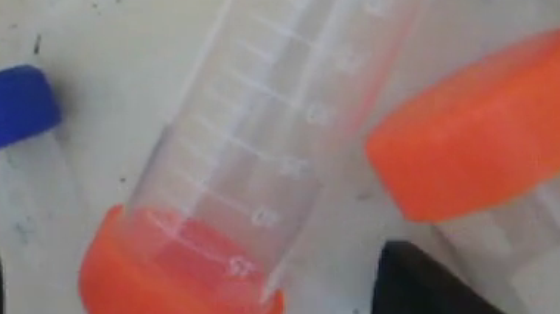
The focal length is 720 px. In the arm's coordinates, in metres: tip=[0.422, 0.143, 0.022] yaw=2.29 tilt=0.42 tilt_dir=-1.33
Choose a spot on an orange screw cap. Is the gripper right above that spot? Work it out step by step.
Orange screw cap: pixel (182, 310)
Where the gripper would land: (193, 293)
Gap right in the image ≈ 0.001 m
Gap up in the image ≈ 0.002 m
Image right, in the arm's axes = (cos(yaw), sin(yaw)) = (cos(2.29), sin(2.29)) = (-0.659, 0.752)
Image up, in the arm's axes = (-sin(yaw), cos(yaw)) = (-0.752, -0.659)
Move = gap right * image right + gap up * image up = 0.001 * (-0.659, 0.752) + 0.002 * (-0.752, -0.659) = (-0.002, -0.001) m
New position = tip + move = (0.422, 0.143) + (-0.002, -0.001) = (0.420, 0.142) m
Length of the move = sqrt((-0.002)^2 + (-0.001)^2) = 0.002 m
Lined up (within 0.02 m)? 0.002 < 0.02, so yes
